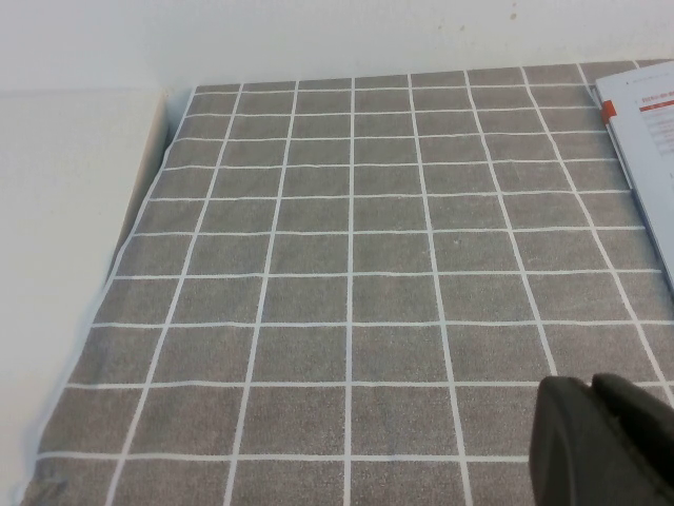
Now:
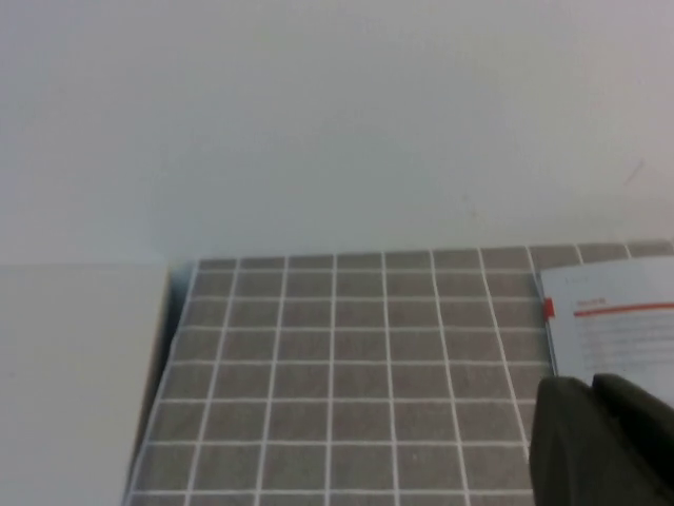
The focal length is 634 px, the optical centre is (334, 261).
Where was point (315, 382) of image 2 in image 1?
[333, 181]
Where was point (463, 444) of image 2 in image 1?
[515, 230]
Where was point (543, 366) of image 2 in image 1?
[608, 161]
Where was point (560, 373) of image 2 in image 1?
[628, 166]
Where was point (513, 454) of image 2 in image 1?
[577, 237]
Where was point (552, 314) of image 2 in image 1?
[613, 114]
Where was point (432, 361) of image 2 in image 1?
[472, 161]
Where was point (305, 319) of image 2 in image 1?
[320, 131]
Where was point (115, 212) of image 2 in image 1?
[98, 17]
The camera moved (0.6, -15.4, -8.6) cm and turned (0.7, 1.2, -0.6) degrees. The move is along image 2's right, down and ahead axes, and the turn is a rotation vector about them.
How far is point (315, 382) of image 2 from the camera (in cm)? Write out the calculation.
Same point in image 1: (333, 181)
Lens distortion: small
With the camera's turn undone = (333, 181) rotated by (-0.7, -1.2, 0.6) degrees = (321, 189)
Disparity in y = 189 - 382 = -193 px
Pixels from centre = 189 - 261 = -72 px
Depth = (focal length * move down - pixels from centre * move ahead) / disparity = (634 * (-15.4) - (-72) * (-8.6)) / (-193) = (-9763.6 - 619.2) / (-193) = -10382.8 / (-193) = 53.8 cm
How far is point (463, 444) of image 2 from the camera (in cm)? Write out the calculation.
Same point in image 1: (515, 230)
Lens distortion: small
With the camera's turn undone = (515, 230) rotated by (-0.7, -1.2, 0.6) degrees = (501, 240)
Disparity in y = 240 - 444 = -204 px
Pixels from centre = 240 - 261 = -21 px
Depth = (focal length * move down - pixels from centre * move ahead) / disparity = (634 * (-15.4) - (-21) * (-8.6)) / (-204) = (-9763.6 - 180.6) / (-204) = -9944.2 / (-204) = 48.7 cm
